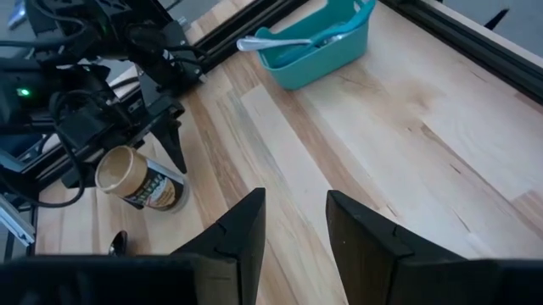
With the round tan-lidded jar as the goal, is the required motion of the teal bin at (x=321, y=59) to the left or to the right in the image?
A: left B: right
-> A
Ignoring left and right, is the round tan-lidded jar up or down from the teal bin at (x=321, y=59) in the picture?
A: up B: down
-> B
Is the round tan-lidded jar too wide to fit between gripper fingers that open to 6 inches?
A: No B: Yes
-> A
